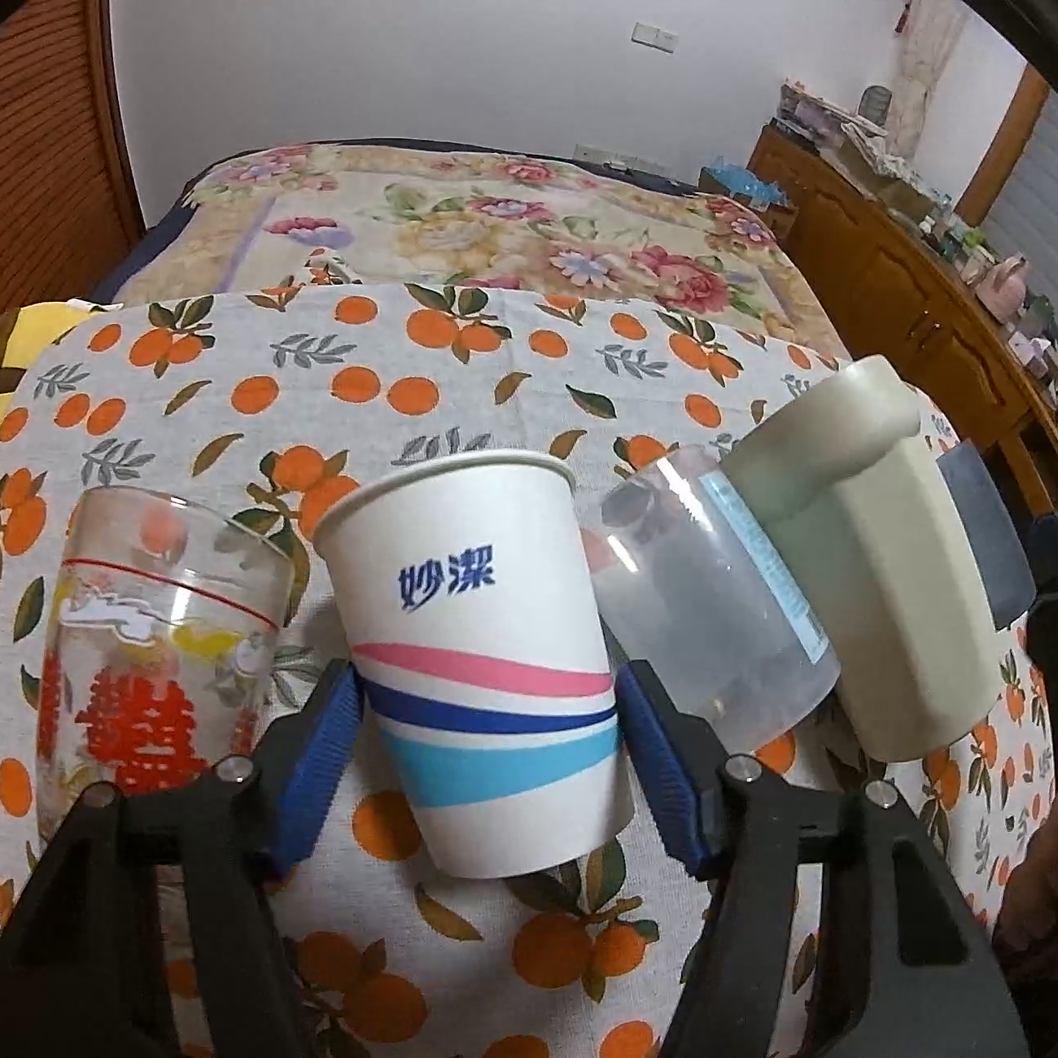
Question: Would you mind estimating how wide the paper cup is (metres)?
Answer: 0.052

